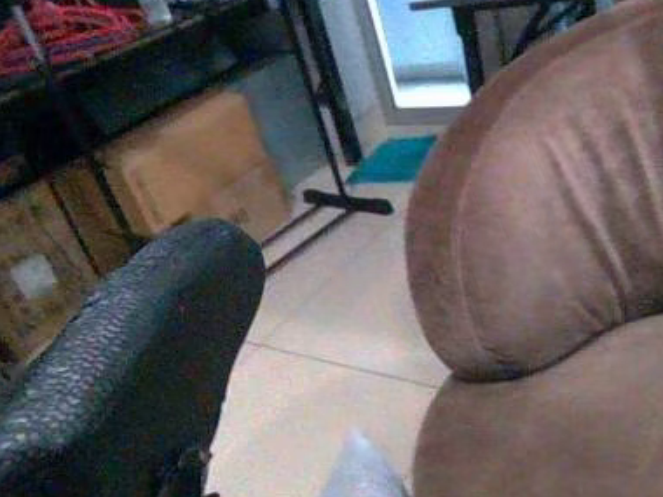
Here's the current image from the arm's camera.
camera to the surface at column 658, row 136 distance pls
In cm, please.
74.9
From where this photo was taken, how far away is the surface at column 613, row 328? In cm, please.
80.9
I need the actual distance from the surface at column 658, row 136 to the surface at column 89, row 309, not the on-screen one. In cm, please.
78.4
